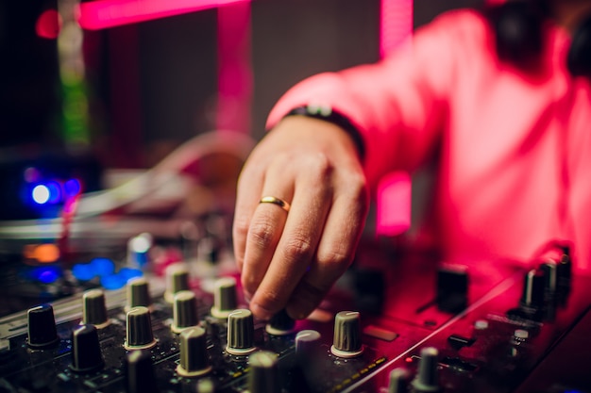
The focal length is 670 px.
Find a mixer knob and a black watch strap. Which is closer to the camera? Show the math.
Mixer knob: at (194, 353), depth ≈ 32.3 cm
Black watch strap: at (335, 121), depth ≈ 47.1 cm
Compare the depths: 32.3 < 47.1
Answer: mixer knob
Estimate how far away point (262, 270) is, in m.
0.373
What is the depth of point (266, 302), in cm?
36.5
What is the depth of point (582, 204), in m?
0.591
